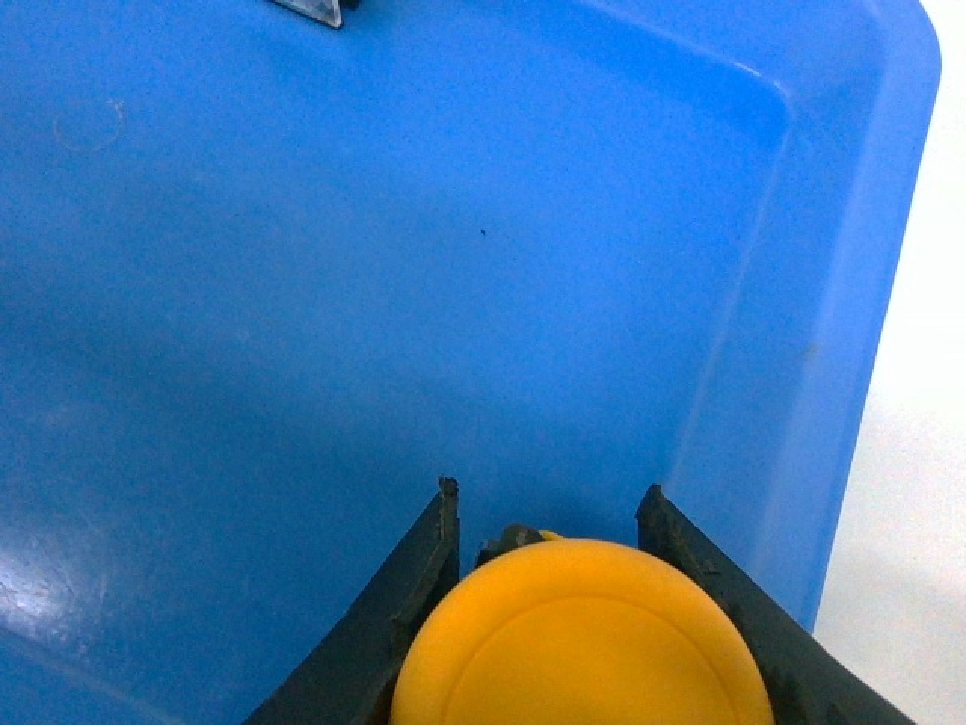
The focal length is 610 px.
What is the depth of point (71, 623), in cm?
11.3
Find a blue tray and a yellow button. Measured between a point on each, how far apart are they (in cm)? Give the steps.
Blue tray: pixel (554, 256), depth ≈ 15.2 cm
Yellow button: pixel (571, 630), depth ≈ 6.6 cm
Difference in the image plane ≈ 5.9 cm
Depth difference = 15.2 − 6.6 = 8.6 cm
Distance = √(difference in the image plane² + depth difference²) = √(5.9² + 8.6²) = 10.4 cm
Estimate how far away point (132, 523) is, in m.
0.12
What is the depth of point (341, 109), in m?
0.16
